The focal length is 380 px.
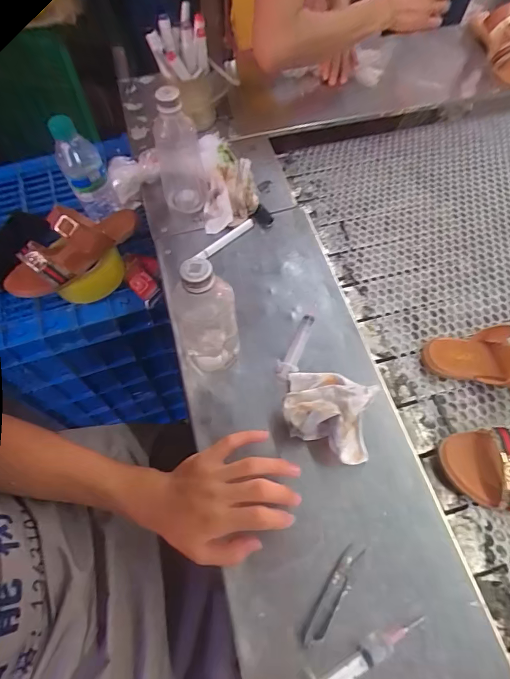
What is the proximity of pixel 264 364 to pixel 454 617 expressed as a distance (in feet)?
1.071

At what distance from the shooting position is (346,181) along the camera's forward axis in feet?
2.322

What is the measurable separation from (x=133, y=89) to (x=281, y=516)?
0.821 m

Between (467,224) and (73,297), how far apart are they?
680 mm

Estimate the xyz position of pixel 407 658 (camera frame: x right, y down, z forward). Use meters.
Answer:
(0.143, 0.300, 0.361)

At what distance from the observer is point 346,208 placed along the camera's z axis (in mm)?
675

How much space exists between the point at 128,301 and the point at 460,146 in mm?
698

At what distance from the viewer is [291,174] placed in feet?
2.363

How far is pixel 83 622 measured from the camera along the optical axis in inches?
16.04

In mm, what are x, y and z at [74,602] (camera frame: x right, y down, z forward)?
(-190, 278, 405)

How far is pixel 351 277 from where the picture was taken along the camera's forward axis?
602 mm

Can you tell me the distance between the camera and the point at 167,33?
0.601 m

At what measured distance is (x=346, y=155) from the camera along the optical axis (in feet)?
2.449

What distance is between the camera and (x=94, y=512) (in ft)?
1.497

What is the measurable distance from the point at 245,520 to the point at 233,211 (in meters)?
0.448

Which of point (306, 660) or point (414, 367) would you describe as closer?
point (306, 660)

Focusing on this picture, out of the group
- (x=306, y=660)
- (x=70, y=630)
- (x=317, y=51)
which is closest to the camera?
(x=306, y=660)

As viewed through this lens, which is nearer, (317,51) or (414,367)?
(414,367)

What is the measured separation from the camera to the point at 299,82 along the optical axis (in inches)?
31.43

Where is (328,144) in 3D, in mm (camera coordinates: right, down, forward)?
(147, -391, 769)

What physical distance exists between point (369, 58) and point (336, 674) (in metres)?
1.016

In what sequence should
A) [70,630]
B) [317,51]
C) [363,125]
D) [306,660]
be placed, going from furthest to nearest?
[363,125] → [317,51] → [70,630] → [306,660]

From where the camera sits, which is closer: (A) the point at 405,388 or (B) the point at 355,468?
(B) the point at 355,468
